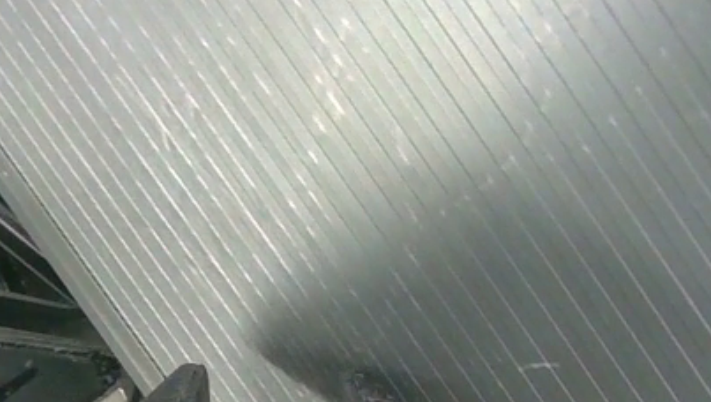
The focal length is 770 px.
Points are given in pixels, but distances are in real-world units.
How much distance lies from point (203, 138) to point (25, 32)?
49 millimetres

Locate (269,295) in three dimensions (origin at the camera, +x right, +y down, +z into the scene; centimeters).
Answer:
(-1.7, 1.9, 15.1)

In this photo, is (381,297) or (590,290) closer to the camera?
(590,290)

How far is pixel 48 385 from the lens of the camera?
0.231m

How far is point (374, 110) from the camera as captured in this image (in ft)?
0.403

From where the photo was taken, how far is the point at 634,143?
0.105 m

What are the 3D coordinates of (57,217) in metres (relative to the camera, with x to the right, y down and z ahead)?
(-0.072, 0.004, 0.181)

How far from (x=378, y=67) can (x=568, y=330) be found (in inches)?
1.96

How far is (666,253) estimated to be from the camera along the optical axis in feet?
0.355

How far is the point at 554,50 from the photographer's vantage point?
10.6cm

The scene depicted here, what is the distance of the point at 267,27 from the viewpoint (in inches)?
5.01

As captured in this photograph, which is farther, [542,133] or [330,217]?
[330,217]

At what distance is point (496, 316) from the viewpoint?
125 mm

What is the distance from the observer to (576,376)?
0.122m

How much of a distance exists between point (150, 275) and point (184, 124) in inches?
1.62

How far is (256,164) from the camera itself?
0.459 ft

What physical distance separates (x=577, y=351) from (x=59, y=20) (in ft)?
0.379

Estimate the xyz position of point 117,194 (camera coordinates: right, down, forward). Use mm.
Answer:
(-52, -1, 165)

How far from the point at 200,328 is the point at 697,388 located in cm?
9.9

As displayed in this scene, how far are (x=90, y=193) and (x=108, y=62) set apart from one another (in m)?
0.034

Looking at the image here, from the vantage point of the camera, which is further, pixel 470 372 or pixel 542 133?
pixel 470 372
